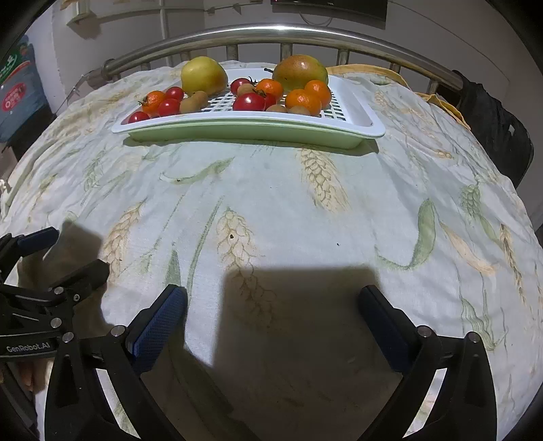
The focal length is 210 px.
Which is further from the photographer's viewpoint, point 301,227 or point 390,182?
point 390,182

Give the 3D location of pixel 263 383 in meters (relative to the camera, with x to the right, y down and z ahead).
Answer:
(-0.003, 0.075, 0.080)

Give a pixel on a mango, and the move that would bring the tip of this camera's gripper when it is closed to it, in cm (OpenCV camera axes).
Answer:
[300, 72], offset (4.1, -24.8, 9.8)

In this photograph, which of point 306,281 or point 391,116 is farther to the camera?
point 391,116

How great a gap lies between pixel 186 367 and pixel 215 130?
0.195 m

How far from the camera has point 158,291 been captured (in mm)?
106

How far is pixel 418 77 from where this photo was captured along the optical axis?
0.349 meters

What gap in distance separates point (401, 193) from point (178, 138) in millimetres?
231

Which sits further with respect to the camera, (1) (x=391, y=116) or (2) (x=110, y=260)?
(1) (x=391, y=116)

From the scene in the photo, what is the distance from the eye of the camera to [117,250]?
118 mm

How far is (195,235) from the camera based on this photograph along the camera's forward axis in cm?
13.0

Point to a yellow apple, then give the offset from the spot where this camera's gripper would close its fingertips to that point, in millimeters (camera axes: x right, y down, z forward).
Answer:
(204, 75), offset (-93, -247, 96)

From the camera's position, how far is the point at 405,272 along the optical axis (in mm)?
113

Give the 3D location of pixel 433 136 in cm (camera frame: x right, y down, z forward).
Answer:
(26.3, -14.4, 23.4)

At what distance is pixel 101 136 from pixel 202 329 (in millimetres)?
332

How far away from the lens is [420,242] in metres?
0.125

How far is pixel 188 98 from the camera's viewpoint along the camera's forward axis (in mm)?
210

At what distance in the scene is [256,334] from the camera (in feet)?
0.312

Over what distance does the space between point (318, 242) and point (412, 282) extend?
0.229ft

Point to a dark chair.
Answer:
[492, 119]
